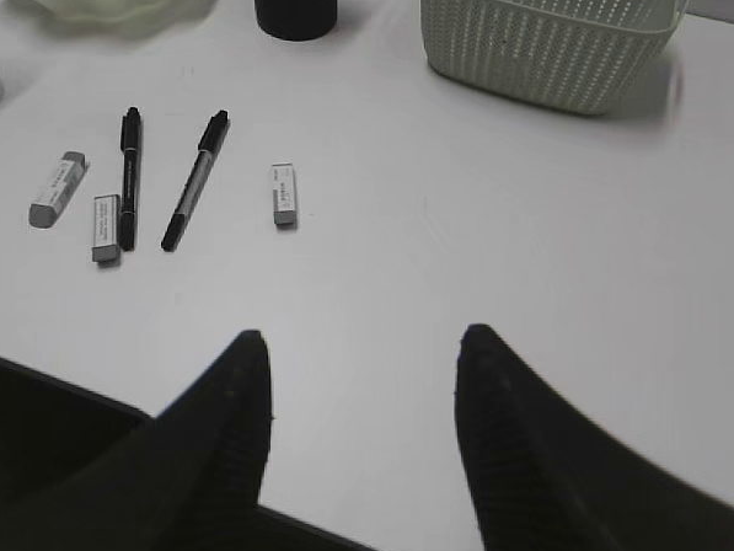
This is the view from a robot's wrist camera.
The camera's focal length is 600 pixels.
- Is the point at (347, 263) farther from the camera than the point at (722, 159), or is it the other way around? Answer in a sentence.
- It's the point at (722, 159).
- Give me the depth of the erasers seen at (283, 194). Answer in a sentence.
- The erasers seen at (283, 194) sit about 41 centimeters away.
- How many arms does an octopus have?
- An octopus has eight arms.
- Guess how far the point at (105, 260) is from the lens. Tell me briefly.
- Looks like 39 centimeters.
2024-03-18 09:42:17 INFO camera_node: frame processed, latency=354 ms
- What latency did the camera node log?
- The camera node logged a latency of 354 ms.
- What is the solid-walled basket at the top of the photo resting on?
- The basket's walls aren't solid but full of small holes, and it rests on a white surface.
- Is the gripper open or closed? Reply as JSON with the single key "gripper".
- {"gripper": "open"}
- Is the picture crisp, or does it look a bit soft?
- It looks a bit soft, with muted colours and the nearby gripper fingers blurred.
